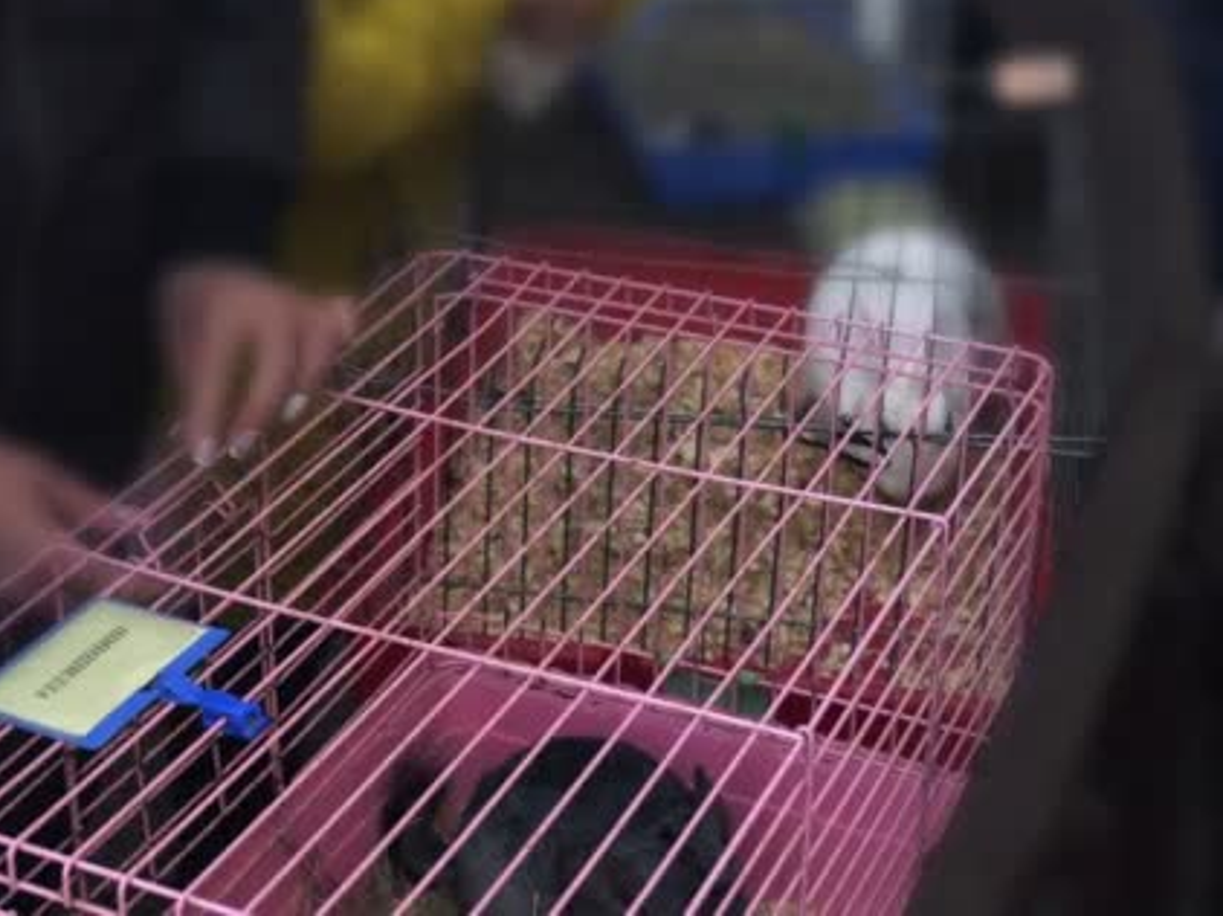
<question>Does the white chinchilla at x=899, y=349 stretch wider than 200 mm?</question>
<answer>No.</answer>
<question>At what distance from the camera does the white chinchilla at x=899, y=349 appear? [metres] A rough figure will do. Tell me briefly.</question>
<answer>The distance from the camera to the white chinchilla at x=899, y=349 is 1.81 m.</answer>
